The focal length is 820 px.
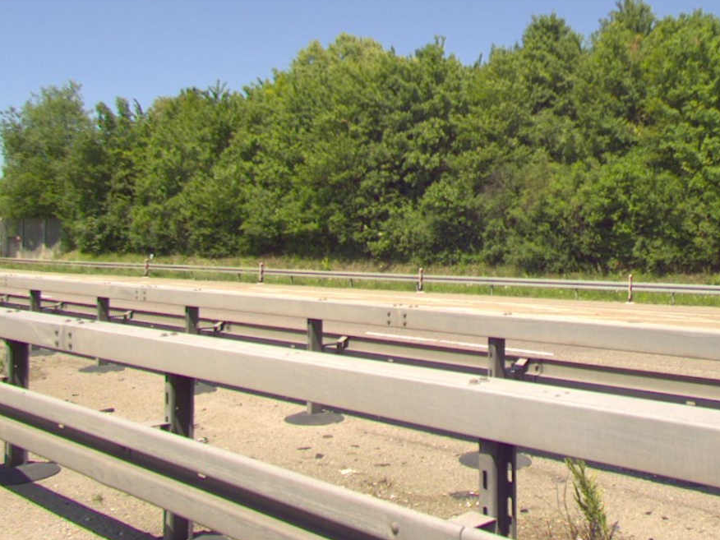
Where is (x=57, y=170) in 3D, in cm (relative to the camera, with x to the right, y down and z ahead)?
(-2081, -682, 6035)

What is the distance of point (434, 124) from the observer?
42.9 metres

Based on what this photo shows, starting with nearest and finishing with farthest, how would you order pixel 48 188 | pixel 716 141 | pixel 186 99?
1. pixel 716 141
2. pixel 186 99
3. pixel 48 188

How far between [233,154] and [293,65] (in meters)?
15.2

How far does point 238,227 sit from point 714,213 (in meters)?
30.6

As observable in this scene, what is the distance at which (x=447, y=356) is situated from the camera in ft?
38.6

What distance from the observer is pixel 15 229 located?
70.6 metres

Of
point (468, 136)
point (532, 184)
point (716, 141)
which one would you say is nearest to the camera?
point (716, 141)

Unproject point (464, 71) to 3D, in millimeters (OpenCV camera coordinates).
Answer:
(5989, -10998, 45925)

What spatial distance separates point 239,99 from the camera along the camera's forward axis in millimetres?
58762

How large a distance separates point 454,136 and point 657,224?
12.3 metres

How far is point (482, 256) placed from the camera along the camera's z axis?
1594 inches

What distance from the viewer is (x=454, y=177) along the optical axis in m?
43.2

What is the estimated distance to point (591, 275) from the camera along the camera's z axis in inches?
1434

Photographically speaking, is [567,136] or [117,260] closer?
[567,136]

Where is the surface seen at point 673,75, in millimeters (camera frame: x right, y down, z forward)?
(14180, -8570, 35301)

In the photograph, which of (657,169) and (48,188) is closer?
(657,169)

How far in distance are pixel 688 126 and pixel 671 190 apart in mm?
2890

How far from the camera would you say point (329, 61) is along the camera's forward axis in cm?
6592

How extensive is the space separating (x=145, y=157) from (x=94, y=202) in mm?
5874

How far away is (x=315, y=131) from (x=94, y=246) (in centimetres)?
2346

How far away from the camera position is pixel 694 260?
109 ft

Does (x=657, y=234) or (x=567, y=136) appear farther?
(x=567, y=136)
